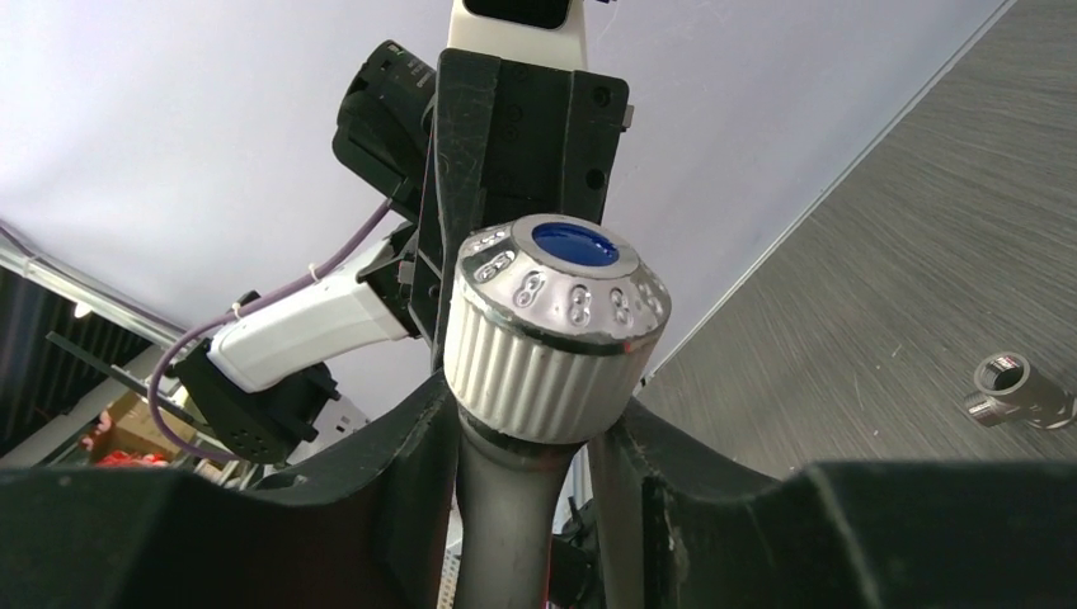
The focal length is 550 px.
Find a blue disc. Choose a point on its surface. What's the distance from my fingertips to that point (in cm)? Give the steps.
Where the fingertips would meet: pixel (520, 378), depth ≈ 14.9 cm
Blue disc: pixel (570, 241), depth ≈ 10.5 cm
Forward = object depth - fingertip depth = 10.5 - 14.9 = -4.4 cm
Right of the fingertips ≈ 1.1 cm
Down from the fingertips ≈ -3.1 cm
Distance = √(forward² + right² + down²) = √((-4.4)² + 1.1² + (-3.1)²) = 5.5 cm
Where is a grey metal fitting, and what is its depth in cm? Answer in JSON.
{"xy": [1019, 396], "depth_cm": 28.1}
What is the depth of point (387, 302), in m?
0.353
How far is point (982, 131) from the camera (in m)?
0.447
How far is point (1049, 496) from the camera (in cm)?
3.3
